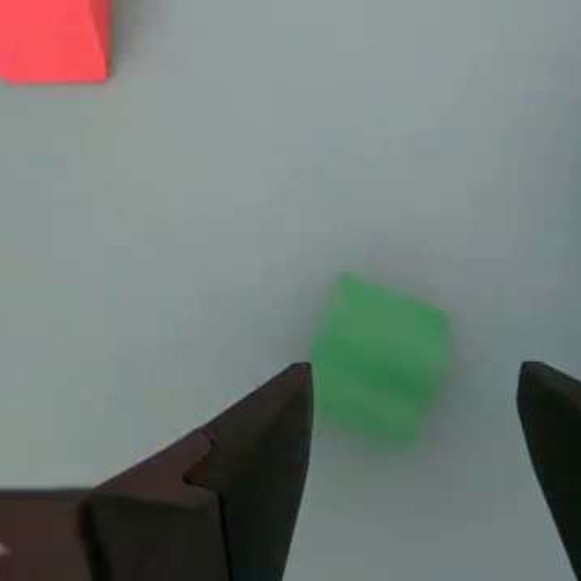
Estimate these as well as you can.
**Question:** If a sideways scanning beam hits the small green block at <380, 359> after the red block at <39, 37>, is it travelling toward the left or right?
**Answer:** right

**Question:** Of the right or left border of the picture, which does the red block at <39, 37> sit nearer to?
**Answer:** left

